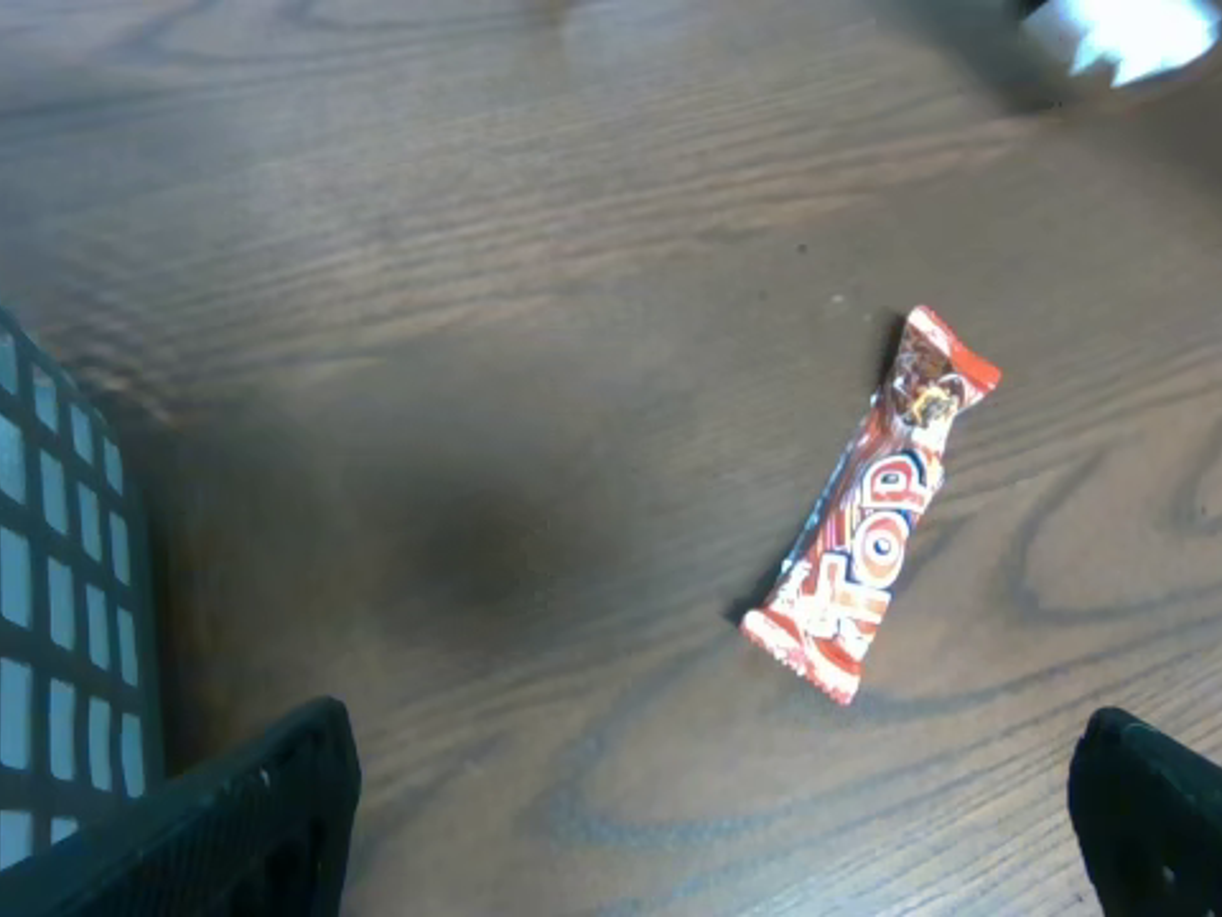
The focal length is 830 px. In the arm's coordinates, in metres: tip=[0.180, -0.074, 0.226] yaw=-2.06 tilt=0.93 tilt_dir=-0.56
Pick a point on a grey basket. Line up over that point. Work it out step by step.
Grey basket: at (31, 734)
Going straight down, the gripper lands at: (659, 838)
Offset right in the image ≈ -0.157 m
Offset up in the image ≈ 0.017 m
Image right, in the arm's axes = (cos(yaw), sin(yaw)) = (cos(-2.06), sin(-2.06)) = (-0.470, -0.883)
Image up, in the arm's axes = (-sin(yaw), cos(yaw)) = (0.883, -0.470)
Move = offset right · image right + offset up · image up = -0.157 · (-0.470, -0.883) + 0.017 · (0.883, -0.470) = (0.089, 0.131) m
Goal = tip + move = (0.180, -0.074) + (0.089, 0.131) = (0.269, 0.057) m
Distance to move = √(0.089² + 0.131²) = 0.158 m
Lined up before moving (within 0.02 m)? 0.158 ≥ 0.02, so no
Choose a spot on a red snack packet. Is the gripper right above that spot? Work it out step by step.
Red snack packet: at (818, 620)
Going straight down, the gripper lands at: (659, 838)
Offset right in the image ≈ 0.062 m
Offset up in the image ≈ 0.082 m
Image right, in the arm's axes = (cos(yaw), sin(yaw)) = (cos(-2.06), sin(-2.06)) = (-0.470, -0.883)
Image up, in the arm's axes = (-sin(yaw), cos(yaw)) = (0.883, -0.470)
Move = offset right · image right + offset up · image up = 0.062 · (-0.470, -0.883) + 0.082 · (0.883, -0.470) = (0.043, -0.093) m
Goal = tip + move = (0.180, -0.074) + (0.043, -0.093) = (0.223, -0.167) m
Distance to move = √(0.043² + (-0.093)²) = 0.102 m
Lined up (within 0.02 m)? 0.102 ≥ 0.02, so no
